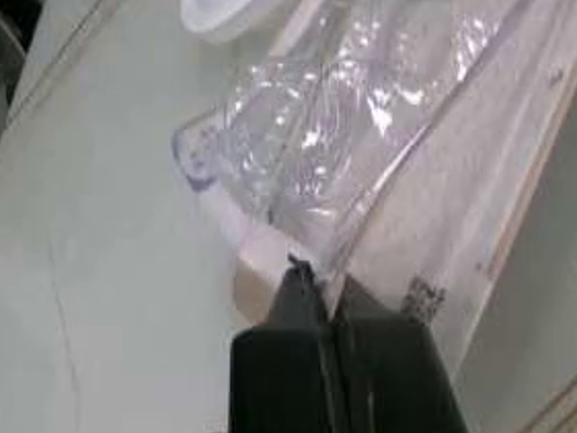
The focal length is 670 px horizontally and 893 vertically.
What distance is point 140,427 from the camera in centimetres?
18.9

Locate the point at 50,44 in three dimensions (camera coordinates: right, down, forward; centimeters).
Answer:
(-16.9, -9.1, 47.0)

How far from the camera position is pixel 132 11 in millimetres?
371

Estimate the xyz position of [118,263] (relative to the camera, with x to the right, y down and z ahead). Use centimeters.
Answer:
(-6.4, 1.3, 24.6)

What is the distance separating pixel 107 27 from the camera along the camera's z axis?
390 mm

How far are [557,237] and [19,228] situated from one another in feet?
0.96

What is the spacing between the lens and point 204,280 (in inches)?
7.92

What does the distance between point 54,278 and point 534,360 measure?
221 mm

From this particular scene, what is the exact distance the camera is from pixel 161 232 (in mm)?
234

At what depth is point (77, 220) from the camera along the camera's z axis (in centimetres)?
29.4

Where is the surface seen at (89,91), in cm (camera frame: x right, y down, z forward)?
(-11.0, -5.1, 36.4)

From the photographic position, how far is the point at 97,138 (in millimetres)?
321

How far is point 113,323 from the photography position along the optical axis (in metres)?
0.23

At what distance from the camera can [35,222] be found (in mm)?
330
